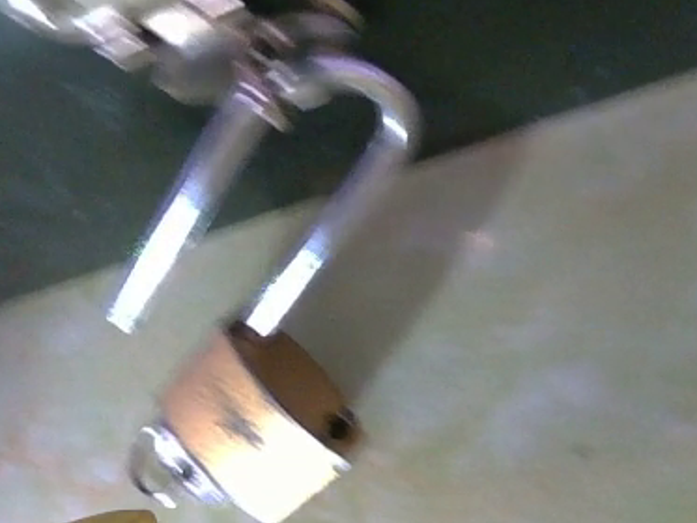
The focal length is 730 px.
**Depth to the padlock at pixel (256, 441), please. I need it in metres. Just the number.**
0.12

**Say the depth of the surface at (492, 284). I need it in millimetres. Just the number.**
124

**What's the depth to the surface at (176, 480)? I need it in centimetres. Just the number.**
15

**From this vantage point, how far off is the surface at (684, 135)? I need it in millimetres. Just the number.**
113

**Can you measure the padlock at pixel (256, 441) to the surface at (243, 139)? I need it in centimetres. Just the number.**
6

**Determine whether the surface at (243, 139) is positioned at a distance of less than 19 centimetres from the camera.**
yes

